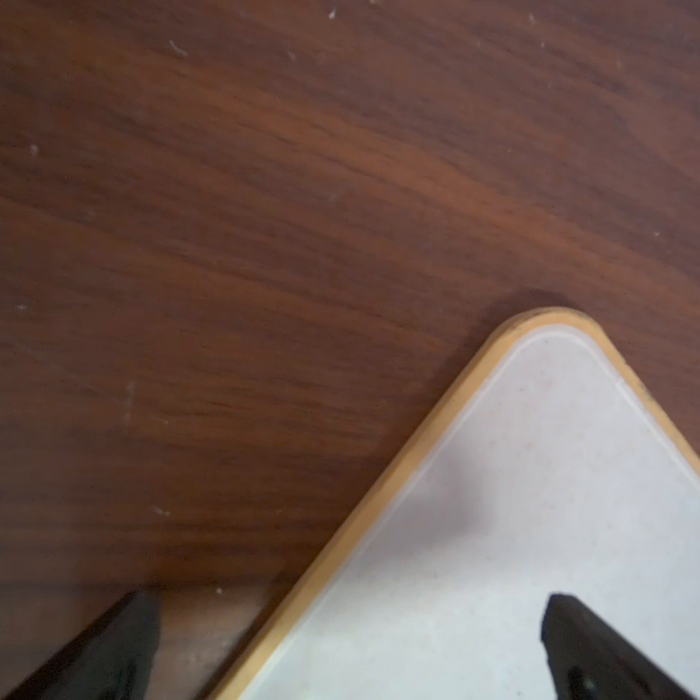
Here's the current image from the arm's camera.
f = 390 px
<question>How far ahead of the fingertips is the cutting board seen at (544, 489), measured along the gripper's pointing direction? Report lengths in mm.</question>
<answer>30</answer>
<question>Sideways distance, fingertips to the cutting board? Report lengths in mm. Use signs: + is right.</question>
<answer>61</answer>
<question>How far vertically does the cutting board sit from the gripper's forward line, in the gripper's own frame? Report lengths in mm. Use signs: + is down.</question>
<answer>-2</answer>
